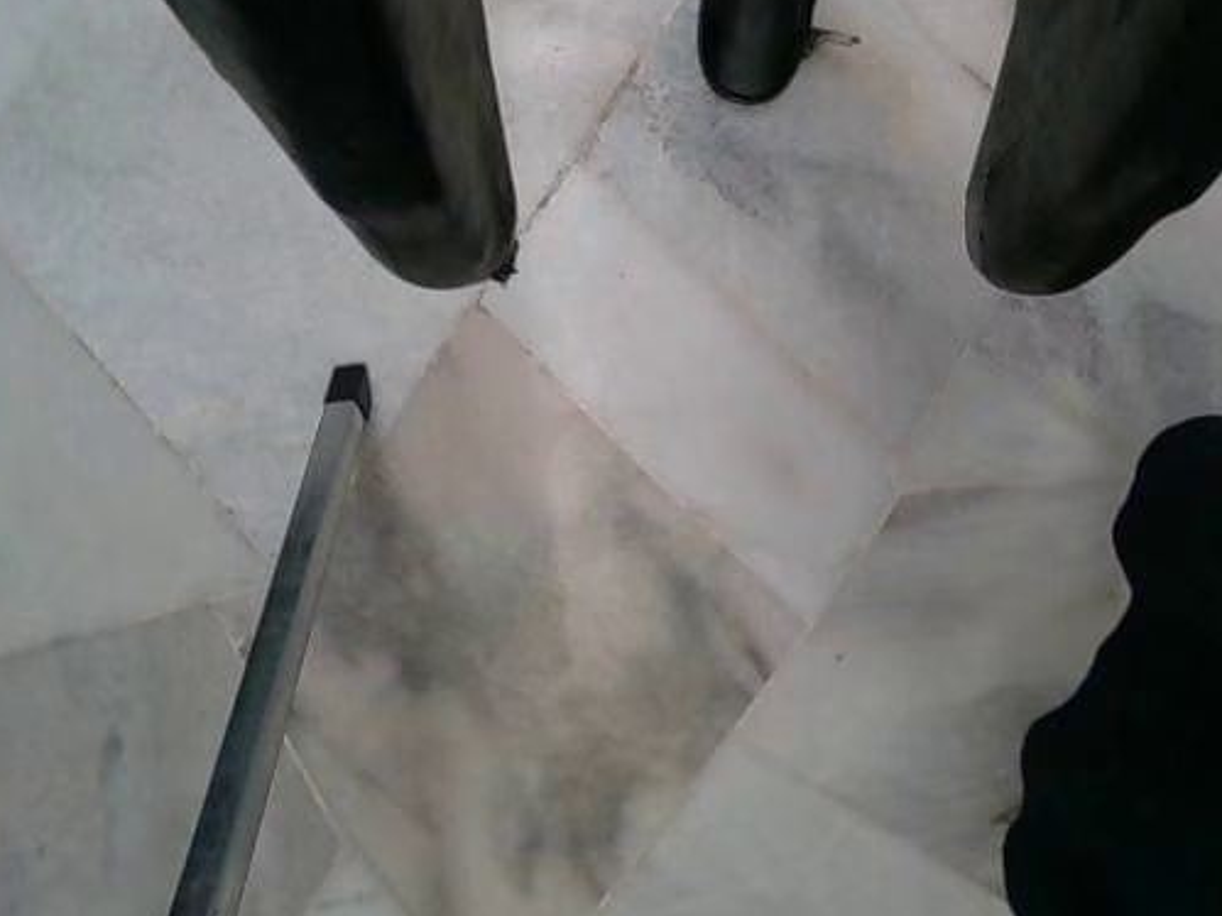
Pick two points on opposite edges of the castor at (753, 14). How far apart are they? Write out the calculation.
Actual span: about 6.8 cm
Endpoints: (699, 14), (811, 14)
Span in the image = 811 - 699 = 112 px
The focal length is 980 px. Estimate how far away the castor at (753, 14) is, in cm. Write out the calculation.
Distance = focal length * actual span / span in the image = 980 * 6.8 / 112 = 59.5 cm
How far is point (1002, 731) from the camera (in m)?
0.659
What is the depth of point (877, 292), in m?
0.638
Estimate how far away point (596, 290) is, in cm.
63.7
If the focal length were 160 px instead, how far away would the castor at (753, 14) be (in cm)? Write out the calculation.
Distance = focal length * actual span / span in the image = 160 * 6.8 / 112 = 9.7 cm
